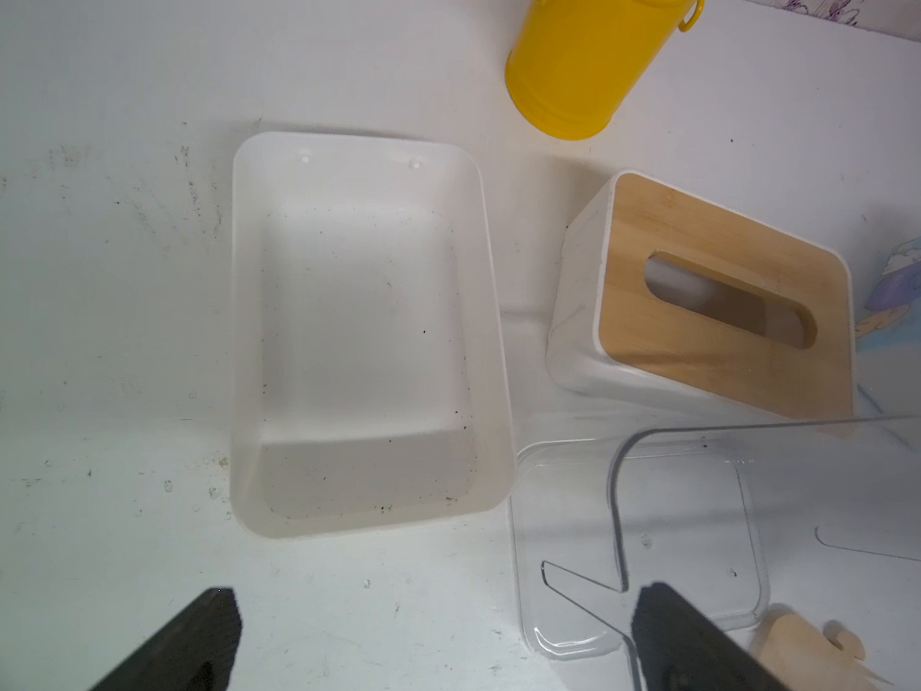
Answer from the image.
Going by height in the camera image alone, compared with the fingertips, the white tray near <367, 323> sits higher.
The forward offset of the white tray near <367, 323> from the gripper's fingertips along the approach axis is 17.7 cm.
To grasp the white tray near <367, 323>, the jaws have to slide left.
